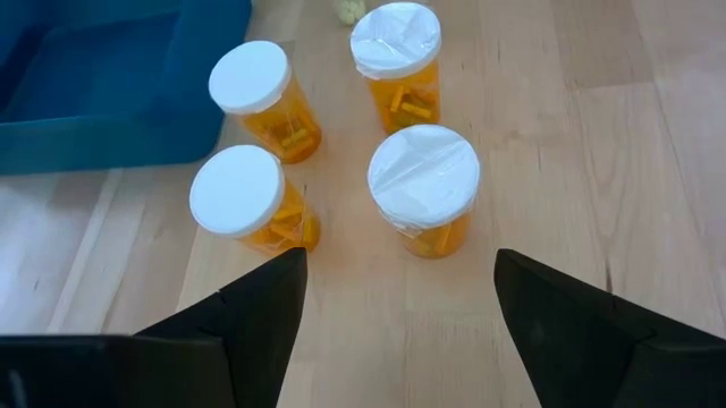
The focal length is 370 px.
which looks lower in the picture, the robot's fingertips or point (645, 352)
Point (645, 352)
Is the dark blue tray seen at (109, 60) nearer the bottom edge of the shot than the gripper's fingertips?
No
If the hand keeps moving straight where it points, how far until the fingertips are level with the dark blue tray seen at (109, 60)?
Approx. 27.1 centimetres
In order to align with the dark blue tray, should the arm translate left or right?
Left
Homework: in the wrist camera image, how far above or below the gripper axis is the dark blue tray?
Up by 6.9 centimetres
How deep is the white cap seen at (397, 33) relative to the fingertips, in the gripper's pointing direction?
Approx. 10.5 centimetres
